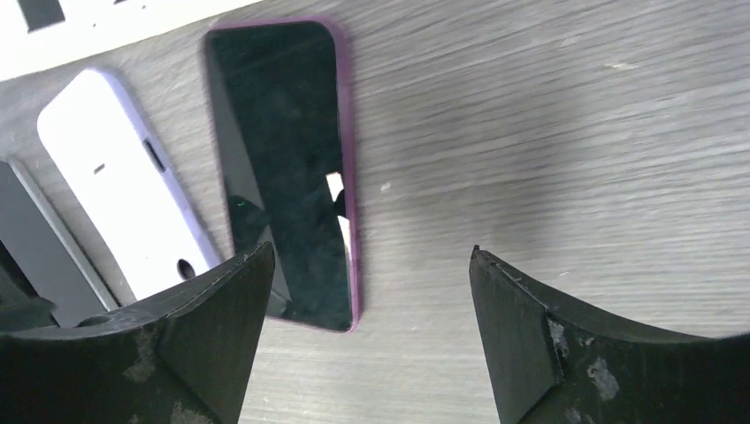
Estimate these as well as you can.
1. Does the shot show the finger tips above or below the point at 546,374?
above
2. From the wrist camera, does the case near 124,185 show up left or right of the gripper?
left
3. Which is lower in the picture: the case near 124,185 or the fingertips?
the fingertips
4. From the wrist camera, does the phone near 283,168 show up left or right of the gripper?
left
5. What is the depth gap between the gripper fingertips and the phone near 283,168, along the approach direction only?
0.048 meters
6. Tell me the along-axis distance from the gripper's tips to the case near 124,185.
0.068 meters
